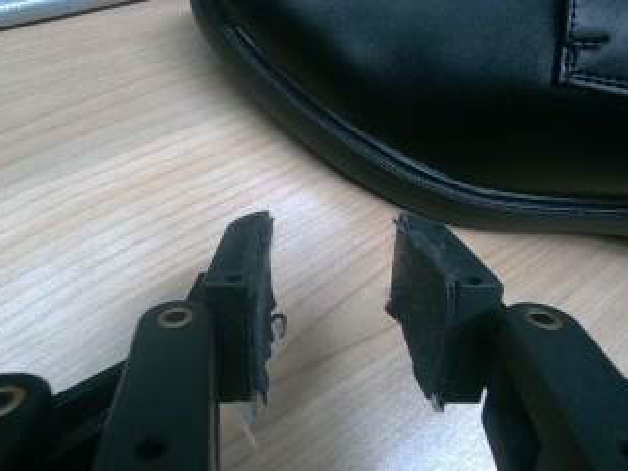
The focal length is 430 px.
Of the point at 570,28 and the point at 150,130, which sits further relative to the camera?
the point at 150,130

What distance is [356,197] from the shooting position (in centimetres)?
15.9

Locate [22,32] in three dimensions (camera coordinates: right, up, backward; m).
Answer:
(-0.122, 0.085, -0.172)

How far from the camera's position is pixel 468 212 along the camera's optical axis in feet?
0.50

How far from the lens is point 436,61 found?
133mm

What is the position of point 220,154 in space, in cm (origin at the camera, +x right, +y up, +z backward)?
(-3.5, 3.0, -15.8)

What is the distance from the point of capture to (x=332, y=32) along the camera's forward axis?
0.451ft

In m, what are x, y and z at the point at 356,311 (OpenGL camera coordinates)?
(0.013, -0.024, -0.135)

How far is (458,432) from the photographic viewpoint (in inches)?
4.78

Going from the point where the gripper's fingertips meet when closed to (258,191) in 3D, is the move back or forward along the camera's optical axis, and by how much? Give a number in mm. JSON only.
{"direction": "forward", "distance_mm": 38}

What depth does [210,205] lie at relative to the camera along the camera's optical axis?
14.6 cm

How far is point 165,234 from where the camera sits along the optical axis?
5.36 inches

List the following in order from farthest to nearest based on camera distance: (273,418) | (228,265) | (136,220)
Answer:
(136,220) → (273,418) → (228,265)

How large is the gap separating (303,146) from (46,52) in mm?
113

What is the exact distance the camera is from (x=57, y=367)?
4.31 inches

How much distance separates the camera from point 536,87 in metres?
0.13

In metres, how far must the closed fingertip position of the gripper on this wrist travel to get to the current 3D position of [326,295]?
0.03

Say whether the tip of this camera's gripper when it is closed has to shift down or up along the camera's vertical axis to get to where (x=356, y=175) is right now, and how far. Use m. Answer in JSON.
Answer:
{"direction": "up", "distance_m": 0.029}

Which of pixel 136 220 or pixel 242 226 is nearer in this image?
pixel 242 226

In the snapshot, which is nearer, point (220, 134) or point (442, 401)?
point (442, 401)

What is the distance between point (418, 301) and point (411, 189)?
67 millimetres

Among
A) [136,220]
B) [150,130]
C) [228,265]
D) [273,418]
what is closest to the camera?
[228,265]

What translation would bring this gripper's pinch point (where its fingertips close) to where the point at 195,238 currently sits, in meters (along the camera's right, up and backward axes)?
(-0.043, 0.007, -0.024)

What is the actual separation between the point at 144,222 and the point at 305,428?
8.1cm

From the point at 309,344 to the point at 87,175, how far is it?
0.308ft

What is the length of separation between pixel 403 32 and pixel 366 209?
5.9 cm

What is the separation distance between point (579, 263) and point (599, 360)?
0.12 meters
